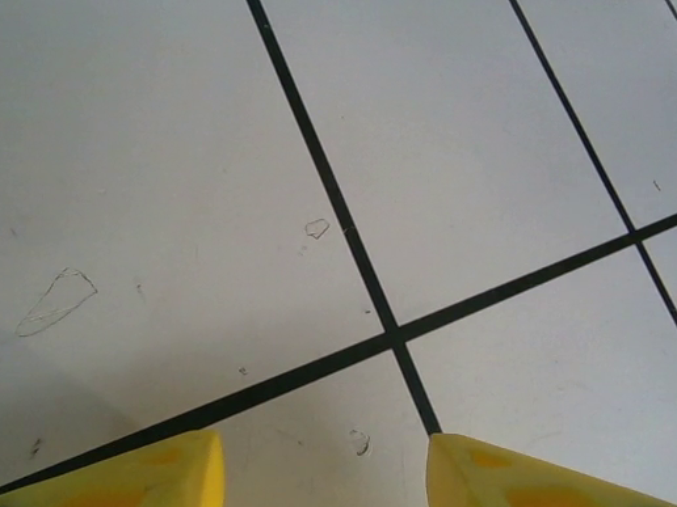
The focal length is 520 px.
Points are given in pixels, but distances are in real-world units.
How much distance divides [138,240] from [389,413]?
65 millimetres

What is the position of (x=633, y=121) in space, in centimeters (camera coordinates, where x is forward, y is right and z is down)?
(19.3, 10.7, -4.8)

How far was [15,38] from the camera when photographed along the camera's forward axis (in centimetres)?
10.6

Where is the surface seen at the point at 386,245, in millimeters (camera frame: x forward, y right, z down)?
(129, 12, -2)

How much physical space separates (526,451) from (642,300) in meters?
0.07

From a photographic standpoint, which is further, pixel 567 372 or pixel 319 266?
pixel 567 372

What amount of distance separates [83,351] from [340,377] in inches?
2.04

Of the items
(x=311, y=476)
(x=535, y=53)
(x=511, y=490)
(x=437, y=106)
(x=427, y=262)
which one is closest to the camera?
(x=511, y=490)

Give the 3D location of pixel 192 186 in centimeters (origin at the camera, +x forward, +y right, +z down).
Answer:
(11.2, -3.2, -1.5)

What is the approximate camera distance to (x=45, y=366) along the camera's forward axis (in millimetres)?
89

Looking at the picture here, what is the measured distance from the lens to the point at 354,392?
11.2 cm

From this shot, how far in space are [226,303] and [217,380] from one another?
0.02 meters

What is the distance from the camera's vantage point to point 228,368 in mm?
102

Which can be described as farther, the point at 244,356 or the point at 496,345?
the point at 496,345

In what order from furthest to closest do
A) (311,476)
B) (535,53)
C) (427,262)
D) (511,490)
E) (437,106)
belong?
(535,53) > (437,106) > (427,262) > (311,476) > (511,490)

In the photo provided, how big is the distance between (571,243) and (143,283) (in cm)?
12.2

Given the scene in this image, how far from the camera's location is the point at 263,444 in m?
0.10

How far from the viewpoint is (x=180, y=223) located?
0.354 feet

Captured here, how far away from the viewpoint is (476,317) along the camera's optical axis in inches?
5.23

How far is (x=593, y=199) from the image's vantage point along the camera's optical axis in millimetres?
169

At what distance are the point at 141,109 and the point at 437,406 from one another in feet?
0.31

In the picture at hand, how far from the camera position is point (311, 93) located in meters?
0.14

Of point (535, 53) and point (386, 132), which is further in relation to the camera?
point (535, 53)
